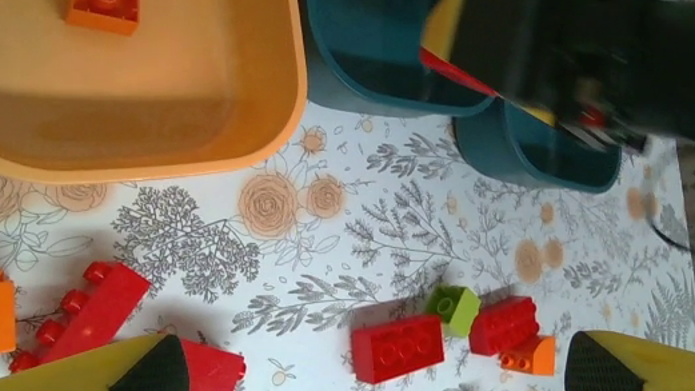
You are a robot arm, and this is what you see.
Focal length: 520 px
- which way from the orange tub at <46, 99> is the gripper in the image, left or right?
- right
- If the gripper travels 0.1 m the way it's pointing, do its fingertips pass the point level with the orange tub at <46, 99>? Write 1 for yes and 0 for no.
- 0
